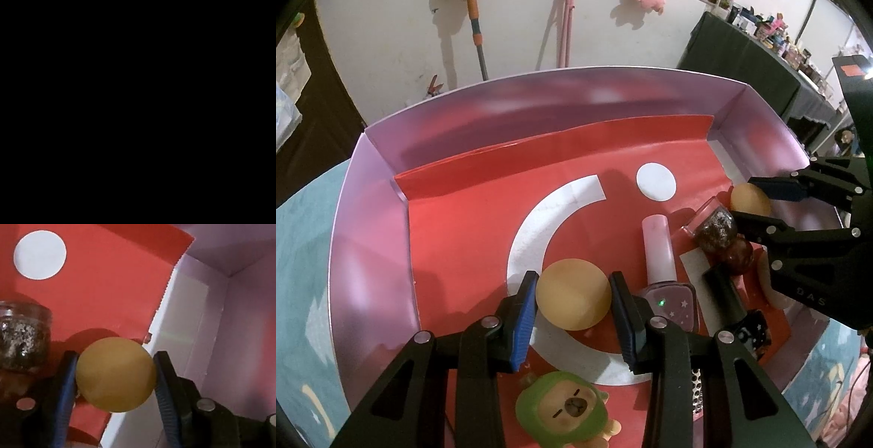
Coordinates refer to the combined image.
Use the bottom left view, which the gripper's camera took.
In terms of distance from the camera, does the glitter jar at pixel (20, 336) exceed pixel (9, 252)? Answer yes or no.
No.
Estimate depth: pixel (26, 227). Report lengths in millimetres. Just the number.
130
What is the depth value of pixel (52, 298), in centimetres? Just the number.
13.0
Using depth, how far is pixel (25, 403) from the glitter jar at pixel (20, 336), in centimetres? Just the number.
3.4
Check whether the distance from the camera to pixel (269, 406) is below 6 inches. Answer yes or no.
Yes.
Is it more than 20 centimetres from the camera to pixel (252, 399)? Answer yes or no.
No.
